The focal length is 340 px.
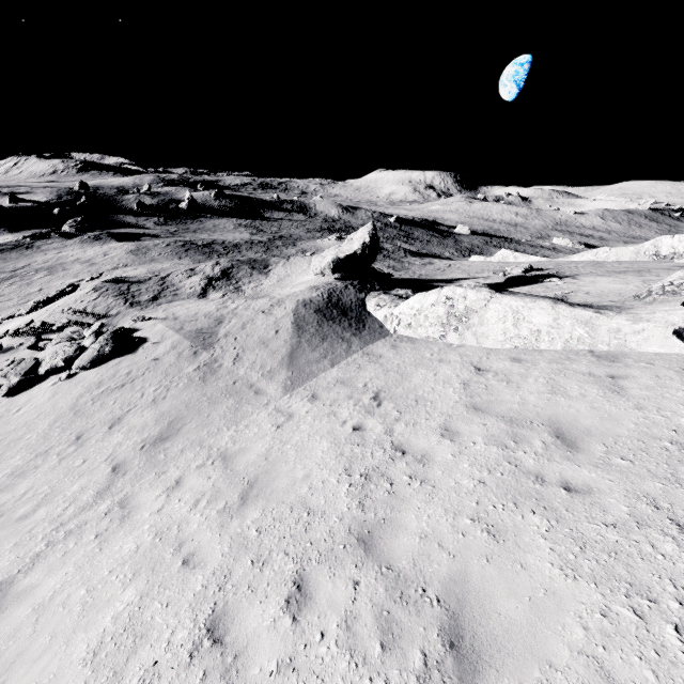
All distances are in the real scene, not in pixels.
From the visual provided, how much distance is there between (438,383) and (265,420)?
4909 millimetres

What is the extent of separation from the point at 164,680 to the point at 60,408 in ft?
35.0

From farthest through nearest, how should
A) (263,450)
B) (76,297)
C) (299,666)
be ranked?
1. (76,297)
2. (263,450)
3. (299,666)

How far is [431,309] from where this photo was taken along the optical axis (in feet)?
41.1

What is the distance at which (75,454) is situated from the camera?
30.1 feet

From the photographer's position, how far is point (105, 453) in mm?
8938

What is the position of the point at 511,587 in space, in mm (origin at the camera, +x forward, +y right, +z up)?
(4016, 1989, -2880)

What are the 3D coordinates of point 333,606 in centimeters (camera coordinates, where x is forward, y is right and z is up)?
(427, -10, -331)

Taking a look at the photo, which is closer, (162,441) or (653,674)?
(653,674)

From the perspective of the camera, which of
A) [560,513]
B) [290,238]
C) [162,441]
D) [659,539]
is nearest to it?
[659,539]

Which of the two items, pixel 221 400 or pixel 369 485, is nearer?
pixel 369 485

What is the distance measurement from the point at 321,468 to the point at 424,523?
2471 mm

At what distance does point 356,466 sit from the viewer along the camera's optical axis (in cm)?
680

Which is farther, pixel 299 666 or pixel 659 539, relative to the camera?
pixel 659 539

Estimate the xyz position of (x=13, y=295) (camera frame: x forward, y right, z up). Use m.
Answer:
(28.86, -27.73, 3.92)

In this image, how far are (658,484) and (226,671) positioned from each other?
6.11m

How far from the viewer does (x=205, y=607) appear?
4.64 meters

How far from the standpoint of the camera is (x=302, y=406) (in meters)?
9.82

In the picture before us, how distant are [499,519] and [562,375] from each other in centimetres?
502

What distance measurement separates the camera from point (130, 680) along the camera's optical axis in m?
3.99

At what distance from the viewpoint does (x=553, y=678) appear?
318cm

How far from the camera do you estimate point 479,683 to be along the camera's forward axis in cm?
327

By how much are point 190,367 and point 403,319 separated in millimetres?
8356
